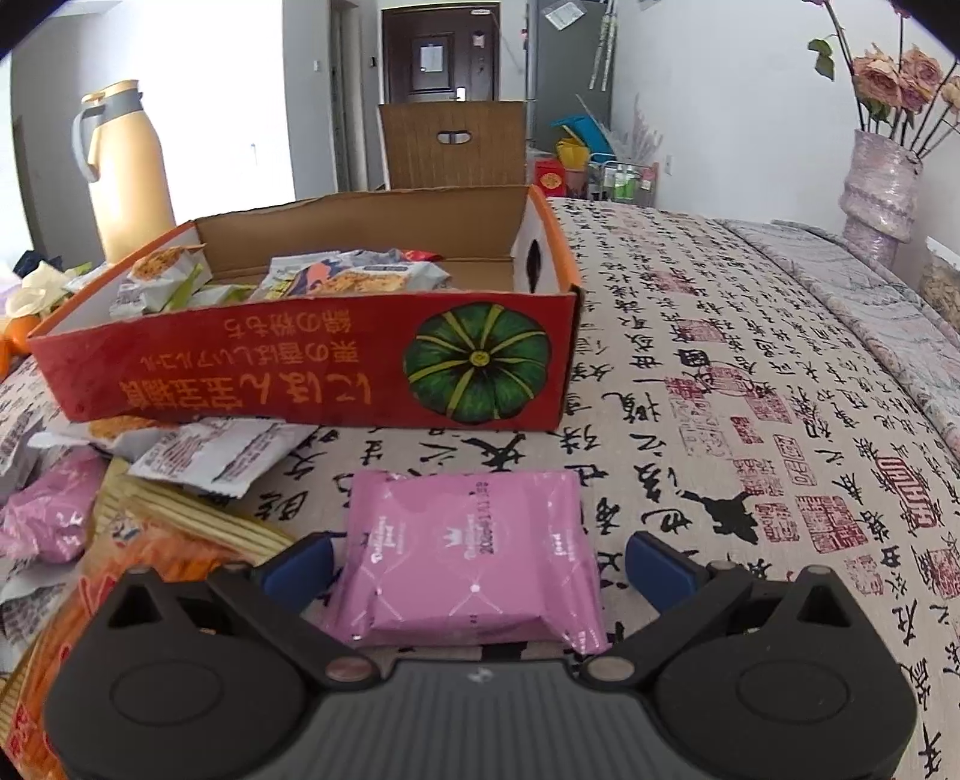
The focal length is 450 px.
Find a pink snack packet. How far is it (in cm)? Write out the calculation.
Pixel: (474, 558)
Opposite edges: (344, 561), (597, 561)
Span in pixels = 597 - 344 = 253 px
Physical span: about 7.6 cm
Depth = focal length * physical span / span in pixels = 450 * 7.6 / 253 = 13.5 cm
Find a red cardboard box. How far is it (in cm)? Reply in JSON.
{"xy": [312, 372], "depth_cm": 18.4}
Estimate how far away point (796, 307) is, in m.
0.35
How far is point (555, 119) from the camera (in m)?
2.40
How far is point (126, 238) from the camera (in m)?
0.48
